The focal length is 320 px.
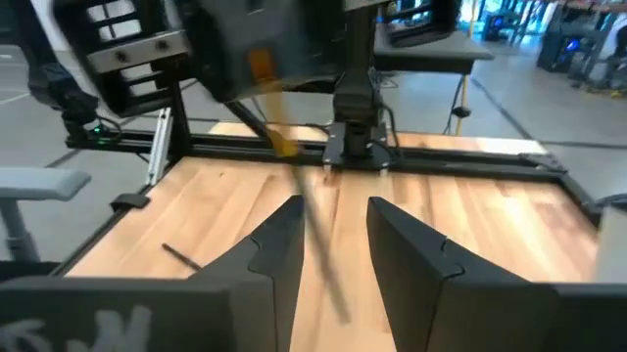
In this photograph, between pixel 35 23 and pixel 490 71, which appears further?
pixel 490 71

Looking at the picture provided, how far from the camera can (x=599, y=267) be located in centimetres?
23.9

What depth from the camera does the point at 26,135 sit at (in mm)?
2683

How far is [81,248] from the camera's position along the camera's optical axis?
441 millimetres

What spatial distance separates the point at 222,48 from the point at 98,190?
7.530 feet

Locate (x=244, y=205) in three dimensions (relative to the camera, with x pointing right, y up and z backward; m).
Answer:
(-0.110, -0.047, -0.523)

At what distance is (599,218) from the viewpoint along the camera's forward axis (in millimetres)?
467

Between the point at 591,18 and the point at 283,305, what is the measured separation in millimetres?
5378

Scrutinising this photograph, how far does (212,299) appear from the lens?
0.04 m

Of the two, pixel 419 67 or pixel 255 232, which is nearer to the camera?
pixel 255 232

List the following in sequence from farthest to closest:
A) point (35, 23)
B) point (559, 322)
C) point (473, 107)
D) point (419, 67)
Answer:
point (473, 107) > point (419, 67) > point (35, 23) > point (559, 322)

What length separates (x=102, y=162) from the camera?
2.30m

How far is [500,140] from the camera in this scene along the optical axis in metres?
0.70

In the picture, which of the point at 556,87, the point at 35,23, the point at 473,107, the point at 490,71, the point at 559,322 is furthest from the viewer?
the point at 490,71

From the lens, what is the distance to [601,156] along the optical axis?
238.3cm

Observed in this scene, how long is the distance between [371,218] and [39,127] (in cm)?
370.0

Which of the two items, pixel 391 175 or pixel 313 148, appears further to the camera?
pixel 313 148

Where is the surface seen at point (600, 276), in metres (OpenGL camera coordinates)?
(0.218, -0.075, -0.236)

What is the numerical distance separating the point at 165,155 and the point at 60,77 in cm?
25.9

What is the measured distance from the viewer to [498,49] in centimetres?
513.5

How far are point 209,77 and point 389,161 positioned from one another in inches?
19.49

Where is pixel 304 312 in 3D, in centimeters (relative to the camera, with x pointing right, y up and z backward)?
(-0.8, -15.3, -35.8)

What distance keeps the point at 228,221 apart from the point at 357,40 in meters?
0.35
